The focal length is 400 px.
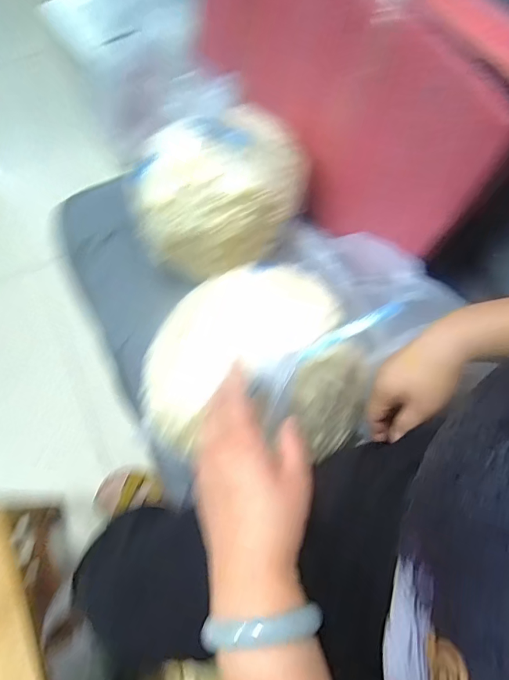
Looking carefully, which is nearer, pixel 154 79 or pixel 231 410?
pixel 231 410

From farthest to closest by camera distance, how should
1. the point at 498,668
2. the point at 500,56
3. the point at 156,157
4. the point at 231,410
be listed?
the point at 156,157
the point at 500,56
the point at 231,410
the point at 498,668

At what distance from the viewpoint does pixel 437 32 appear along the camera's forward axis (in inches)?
14.31

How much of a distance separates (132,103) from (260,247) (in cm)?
45.4

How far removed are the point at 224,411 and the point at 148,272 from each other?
0.34 metres

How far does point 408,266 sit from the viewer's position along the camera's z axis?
45.5 cm

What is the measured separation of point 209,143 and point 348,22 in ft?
0.62

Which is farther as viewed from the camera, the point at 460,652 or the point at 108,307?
the point at 108,307

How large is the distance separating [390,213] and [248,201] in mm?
176

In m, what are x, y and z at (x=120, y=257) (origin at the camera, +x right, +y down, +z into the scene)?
(-0.203, -0.125, 0.595)

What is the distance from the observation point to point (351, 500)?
40.9 centimetres

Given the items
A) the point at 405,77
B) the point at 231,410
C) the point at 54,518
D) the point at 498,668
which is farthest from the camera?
the point at 54,518

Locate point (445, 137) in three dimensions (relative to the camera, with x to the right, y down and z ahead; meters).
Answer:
(0.183, -0.196, 0.396)

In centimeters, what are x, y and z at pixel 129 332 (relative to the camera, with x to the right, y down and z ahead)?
(-18.5, -1.1, 58.5)

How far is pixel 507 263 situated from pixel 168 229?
0.44 m

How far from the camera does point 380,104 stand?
0.44 m

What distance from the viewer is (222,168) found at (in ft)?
1.50

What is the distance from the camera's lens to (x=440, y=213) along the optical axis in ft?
1.44

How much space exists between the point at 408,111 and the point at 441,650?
444 mm

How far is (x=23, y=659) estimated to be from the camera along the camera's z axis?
334mm

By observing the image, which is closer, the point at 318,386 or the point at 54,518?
the point at 318,386

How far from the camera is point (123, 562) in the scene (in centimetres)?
36.2

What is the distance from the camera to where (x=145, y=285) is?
1.881 ft
